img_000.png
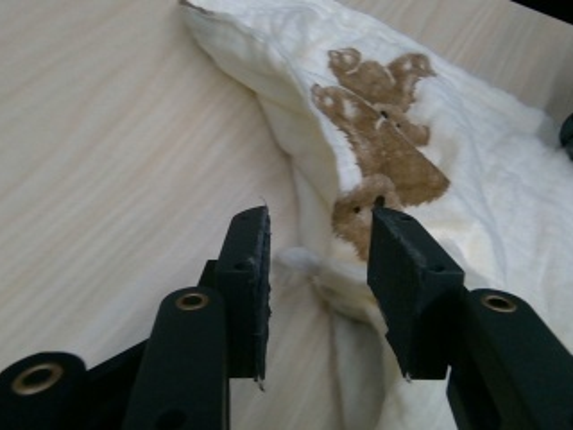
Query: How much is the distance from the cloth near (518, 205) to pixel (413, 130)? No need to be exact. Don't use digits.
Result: six centimetres
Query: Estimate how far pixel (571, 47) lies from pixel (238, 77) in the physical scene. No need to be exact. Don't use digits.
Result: twenty-two centimetres
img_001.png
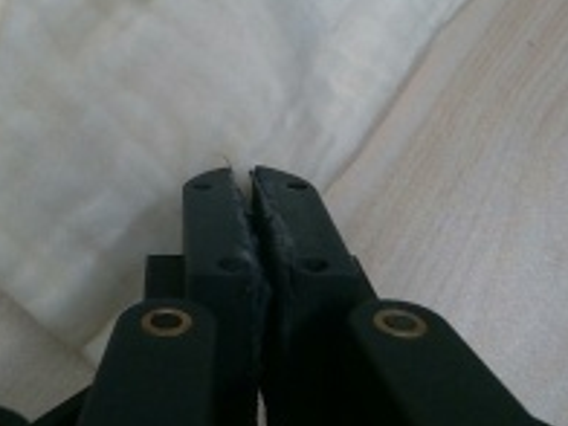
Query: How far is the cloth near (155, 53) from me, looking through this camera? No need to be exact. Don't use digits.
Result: twelve centimetres
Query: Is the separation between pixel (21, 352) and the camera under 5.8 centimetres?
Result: no
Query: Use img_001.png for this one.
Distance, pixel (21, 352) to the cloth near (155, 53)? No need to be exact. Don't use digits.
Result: six centimetres
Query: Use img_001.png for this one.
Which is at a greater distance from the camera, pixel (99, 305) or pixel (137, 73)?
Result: pixel (137, 73)
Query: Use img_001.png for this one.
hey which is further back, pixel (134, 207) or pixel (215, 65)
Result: pixel (215, 65)
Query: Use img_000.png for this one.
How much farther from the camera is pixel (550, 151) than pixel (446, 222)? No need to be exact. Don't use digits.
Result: four centimetres
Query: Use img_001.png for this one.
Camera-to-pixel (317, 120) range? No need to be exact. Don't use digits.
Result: thirteen centimetres
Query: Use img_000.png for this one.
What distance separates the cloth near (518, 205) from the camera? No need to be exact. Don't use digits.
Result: nineteen centimetres
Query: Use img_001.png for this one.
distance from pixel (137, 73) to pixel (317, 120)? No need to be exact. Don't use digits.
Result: four centimetres
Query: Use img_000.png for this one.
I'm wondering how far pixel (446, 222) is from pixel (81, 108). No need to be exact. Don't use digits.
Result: nineteen centimetres
